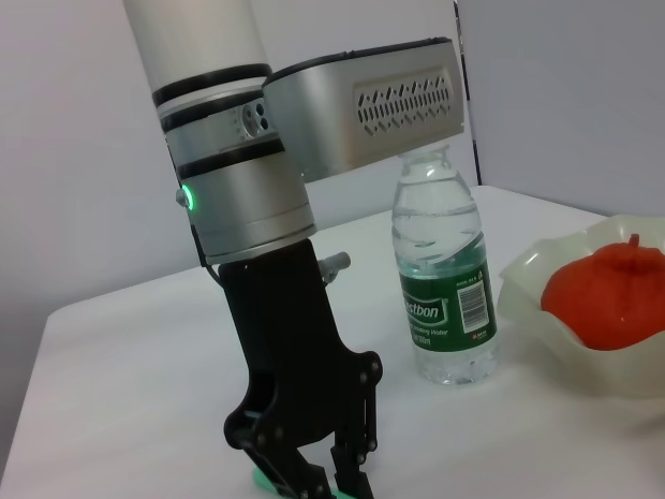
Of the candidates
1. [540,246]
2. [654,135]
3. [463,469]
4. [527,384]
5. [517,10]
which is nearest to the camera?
[463,469]

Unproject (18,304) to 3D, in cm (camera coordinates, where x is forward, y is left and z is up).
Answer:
(79.2, 37.7, -6.6)

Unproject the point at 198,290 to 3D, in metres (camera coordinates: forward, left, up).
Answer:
(0.754, 0.154, -0.047)

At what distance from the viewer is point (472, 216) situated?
1.348 feet

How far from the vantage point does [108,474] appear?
437 mm

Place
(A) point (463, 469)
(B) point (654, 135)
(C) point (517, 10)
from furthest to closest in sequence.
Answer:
(C) point (517, 10), (B) point (654, 135), (A) point (463, 469)

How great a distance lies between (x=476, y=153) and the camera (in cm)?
92.6

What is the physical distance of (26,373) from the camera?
0.814 meters

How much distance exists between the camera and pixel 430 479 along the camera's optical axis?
36.7 cm

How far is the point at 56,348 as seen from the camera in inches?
26.47

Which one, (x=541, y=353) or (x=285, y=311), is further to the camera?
(x=541, y=353)

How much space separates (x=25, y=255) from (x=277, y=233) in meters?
0.603

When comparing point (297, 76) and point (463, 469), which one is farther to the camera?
point (463, 469)

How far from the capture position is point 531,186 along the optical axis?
0.831 meters

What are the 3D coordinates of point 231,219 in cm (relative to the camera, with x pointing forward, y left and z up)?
(27.7, 4.3, 1.3)

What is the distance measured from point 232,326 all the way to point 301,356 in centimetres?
35.2

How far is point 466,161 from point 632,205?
0.287m

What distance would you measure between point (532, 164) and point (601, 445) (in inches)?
19.96

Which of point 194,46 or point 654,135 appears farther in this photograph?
point 654,135

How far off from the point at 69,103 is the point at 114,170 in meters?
0.088

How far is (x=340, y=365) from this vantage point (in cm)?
30.7

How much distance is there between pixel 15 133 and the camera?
2.426ft

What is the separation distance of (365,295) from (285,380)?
35.5 centimetres
